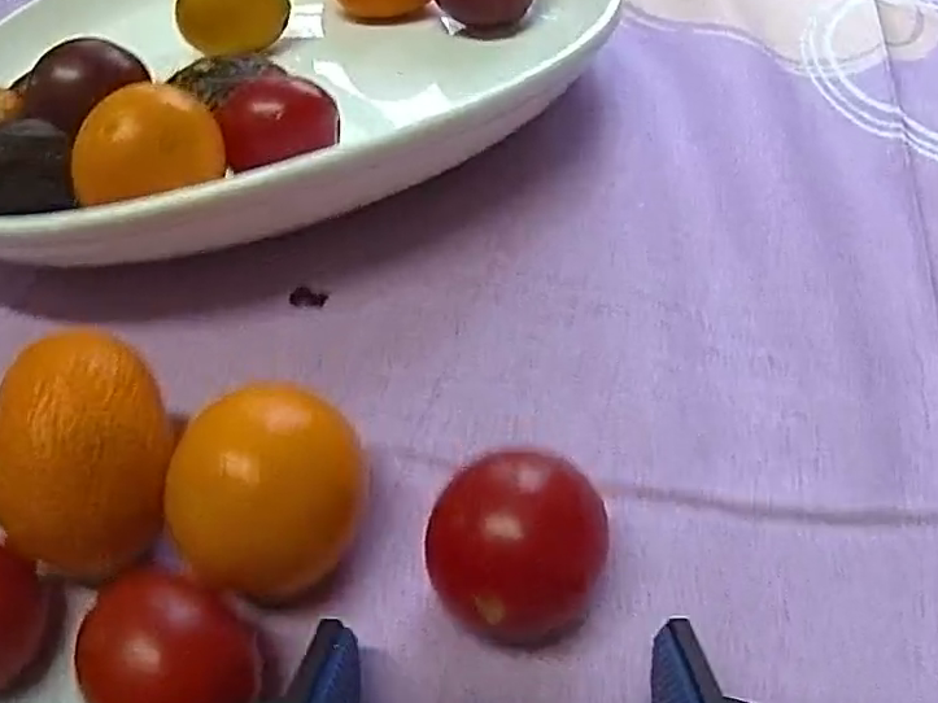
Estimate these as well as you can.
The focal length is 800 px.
<question>If a strip of tape covers one side edge of the picture far enough to hide the orange at column 269, row 471 but not the red tomato at column 514, row 536, which edge is it on: right or left?
[A] right [B] left</question>
<answer>B</answer>
<question>If the dark brown fruit at column 9, row 166 were moved halfway toward the red tomato at column 514, row 536, would it then be left of the red tomato at column 514, row 536 in the camera's view?
[A] no [B] yes</question>
<answer>B</answer>
<question>Between the orange at column 269, row 471 and the dark brown fruit at column 9, row 166, which has the smaller pixel column number, counting from the image's left edge: the dark brown fruit at column 9, row 166 or the orange at column 269, row 471?
[A] the orange [B] the dark brown fruit</question>
<answer>B</answer>
